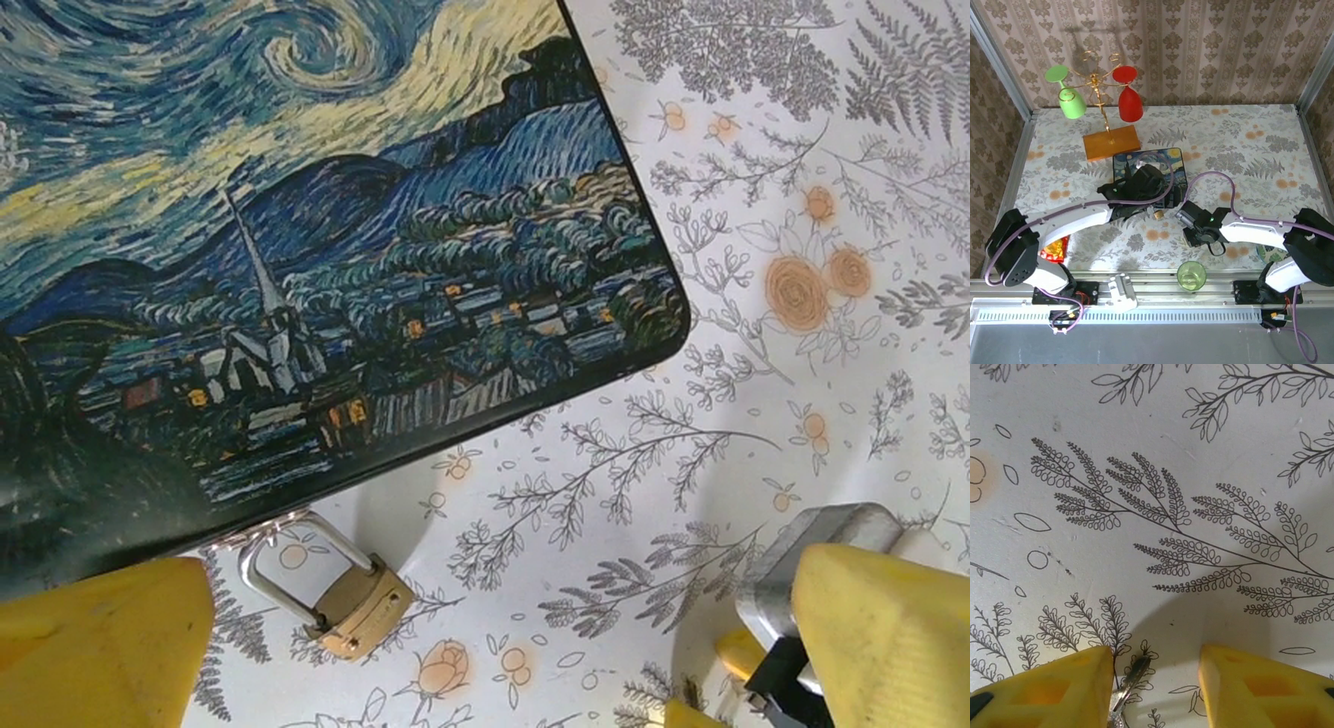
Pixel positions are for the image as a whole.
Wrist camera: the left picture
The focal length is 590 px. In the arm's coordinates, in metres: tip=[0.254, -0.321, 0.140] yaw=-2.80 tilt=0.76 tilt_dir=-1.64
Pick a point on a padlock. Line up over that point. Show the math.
Padlock: at (359, 608)
Where the gripper would land: (376, 541)
Error right in the image ≈ -0.009 m
Error up in the image ≈ -0.018 m
Image right, in the arm's axes = (cos(yaw), sin(yaw)) = (cos(-2.80), sin(-2.80)) = (-0.942, -0.335)
Image up, in the arm's axes = (-sin(yaw), cos(yaw)) = (0.335, -0.942)
Move = error right × image right + error up × image up = -0.009 × (-0.942, -0.335) + (-0.018) × (0.335, -0.942) = (0.002, 0.020) m
Target = tip + move = (0.254, -0.321) + (0.002, 0.020) = (0.256, -0.301) m
Length of the move = √(0.002² + 0.020²) = 0.02010 m
Lined up to begin with (within 0.02 m)? 0.02010 ≥ 0.02, so no
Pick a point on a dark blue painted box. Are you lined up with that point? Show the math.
Dark blue painted box: at (303, 228)
Where the gripper would land: (376, 541)
Error right in the image ≈ -0.033 m
Error up in the image ≈ 0.072 m
Image right, in the arm's axes = (cos(yaw), sin(yaw)) = (cos(-2.80), sin(-2.80)) = (-0.942, -0.335)
Image up, in the arm's axes = (-sin(yaw), cos(yaw)) = (0.335, -0.942)
Move = error right × image right + error up × image up = -0.033 × (-0.942, -0.335) + 0.072 × (0.335, -0.942) = (0.055, -0.057) m
Target = tip + move = (0.254, -0.321) + (0.055, -0.057) = (0.309, -0.378) m
Length of the move = √(0.055² + (-0.057)²) = 0.079 m
Lined up (within 0.02 m)? 0.079 ≥ 0.02, so no
